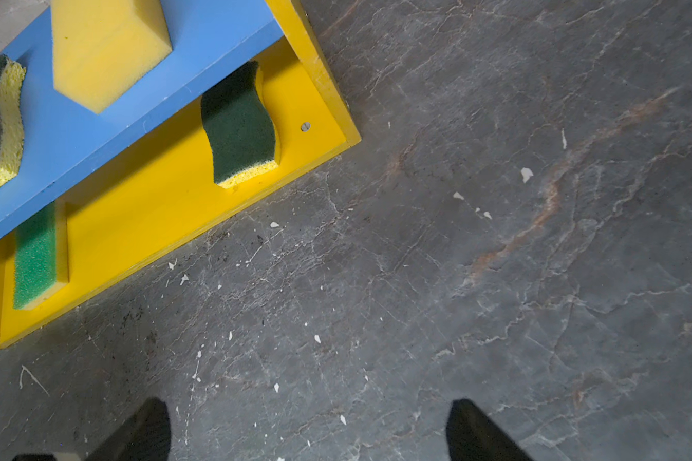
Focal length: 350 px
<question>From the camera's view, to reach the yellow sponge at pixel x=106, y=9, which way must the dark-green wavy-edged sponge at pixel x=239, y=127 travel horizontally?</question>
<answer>left</answer>
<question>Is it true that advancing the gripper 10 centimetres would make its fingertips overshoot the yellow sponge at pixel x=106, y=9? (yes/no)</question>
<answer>No</answer>
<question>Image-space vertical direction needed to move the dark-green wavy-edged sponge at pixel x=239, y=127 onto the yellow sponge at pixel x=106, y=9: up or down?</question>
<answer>up</answer>
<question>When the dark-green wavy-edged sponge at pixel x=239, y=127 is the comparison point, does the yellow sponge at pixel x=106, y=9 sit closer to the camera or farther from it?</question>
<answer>closer</answer>
